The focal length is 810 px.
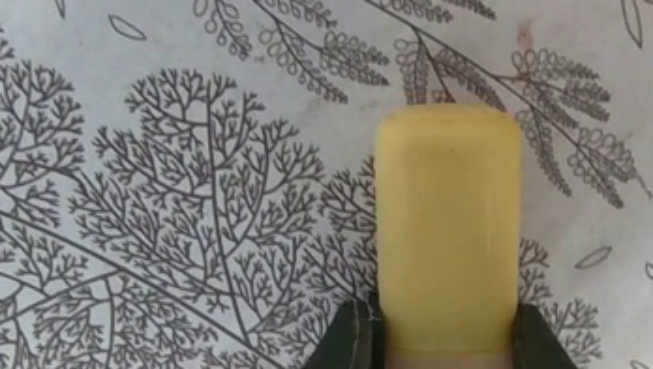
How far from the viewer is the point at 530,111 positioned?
0.462ft

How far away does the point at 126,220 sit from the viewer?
152mm

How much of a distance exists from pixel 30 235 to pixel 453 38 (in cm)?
8.3

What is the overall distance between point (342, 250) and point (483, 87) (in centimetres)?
3.9

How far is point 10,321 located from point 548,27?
0.366 ft

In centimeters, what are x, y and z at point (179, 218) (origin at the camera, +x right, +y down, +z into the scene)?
(-2.6, 0.6, 15.1)

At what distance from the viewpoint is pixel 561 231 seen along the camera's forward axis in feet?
0.477

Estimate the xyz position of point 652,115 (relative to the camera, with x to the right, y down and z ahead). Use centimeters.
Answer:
(5.9, -1.3, 13.9)

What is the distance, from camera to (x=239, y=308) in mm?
154

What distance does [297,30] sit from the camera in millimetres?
141

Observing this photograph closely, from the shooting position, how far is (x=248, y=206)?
0.491 ft

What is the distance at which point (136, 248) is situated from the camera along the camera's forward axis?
0.503ft

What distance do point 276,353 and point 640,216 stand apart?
7.3 centimetres

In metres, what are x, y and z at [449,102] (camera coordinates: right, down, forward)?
(0.022, -0.015, 0.142)

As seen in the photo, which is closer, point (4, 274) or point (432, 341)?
point (432, 341)

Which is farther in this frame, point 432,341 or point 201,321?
point 201,321

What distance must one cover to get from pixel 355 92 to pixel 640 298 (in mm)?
67

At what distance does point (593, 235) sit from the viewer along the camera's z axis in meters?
0.145

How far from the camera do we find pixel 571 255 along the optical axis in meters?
0.146

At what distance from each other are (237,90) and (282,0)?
0.017m
